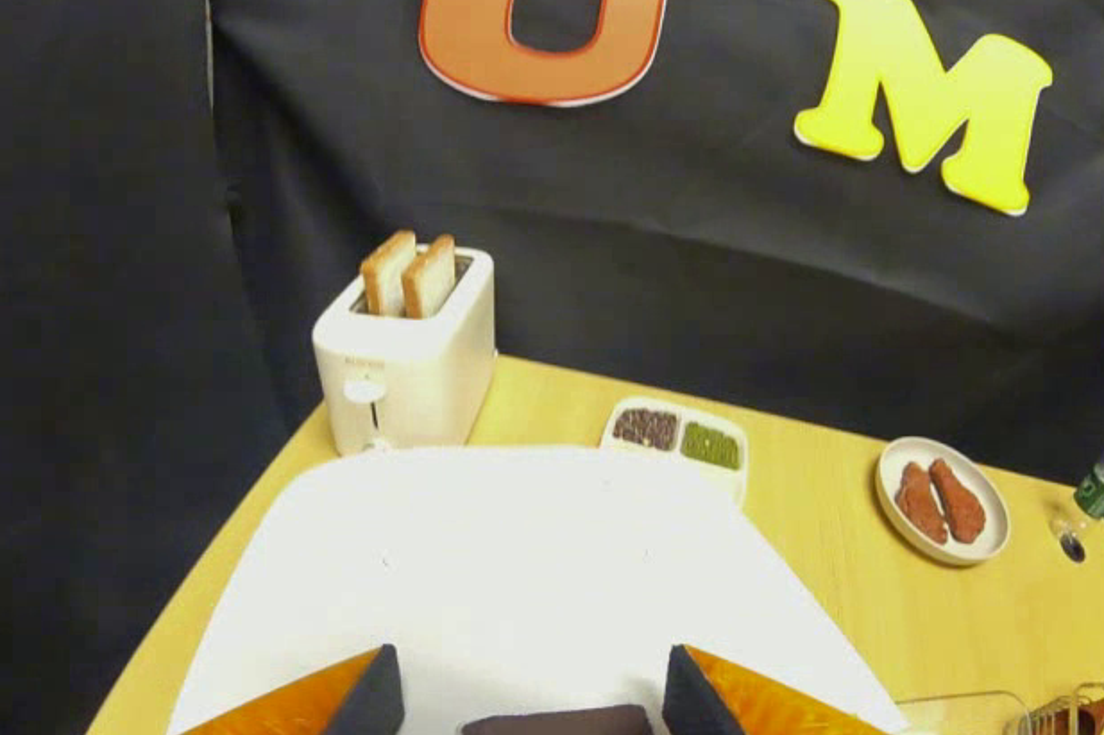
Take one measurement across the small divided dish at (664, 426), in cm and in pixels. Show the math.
Real span ≈ 15.3 cm
Edge pixels: (612, 411), (746, 468)
Apparent span = √((746 − 612)² + (468 − 411)²) = 146 px
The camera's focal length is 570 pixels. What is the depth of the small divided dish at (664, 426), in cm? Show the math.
Depth = focal length × real span ÷ apparent span = 570 × 15.3 ÷ 146 = 59.7 cm
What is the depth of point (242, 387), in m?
0.734
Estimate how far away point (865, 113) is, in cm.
46.9
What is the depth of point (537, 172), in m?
0.575
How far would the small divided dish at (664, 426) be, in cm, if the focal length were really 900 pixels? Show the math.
Depth = focal length × real span ÷ apparent span = 900 × 15.3 ÷ 146 = 94.3 cm
